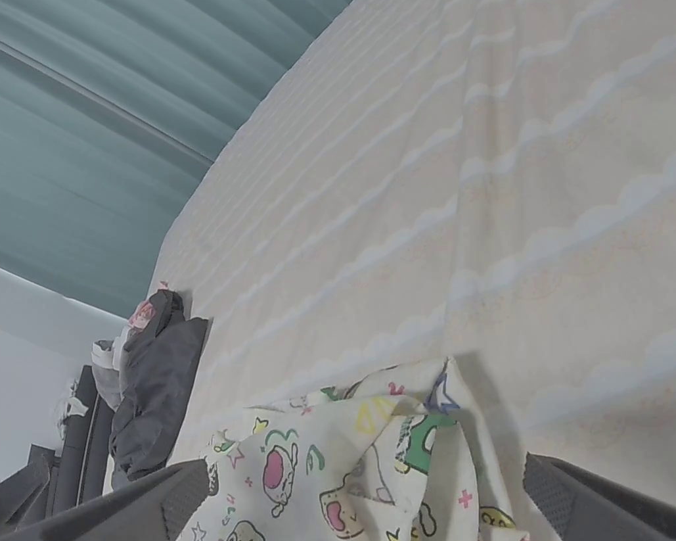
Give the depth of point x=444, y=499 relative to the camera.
0.121 metres
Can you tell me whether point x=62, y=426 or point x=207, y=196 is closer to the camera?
point x=207, y=196
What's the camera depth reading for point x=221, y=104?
1.441 metres
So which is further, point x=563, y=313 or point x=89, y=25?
point x=89, y=25
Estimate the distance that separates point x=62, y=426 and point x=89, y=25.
2.398 metres
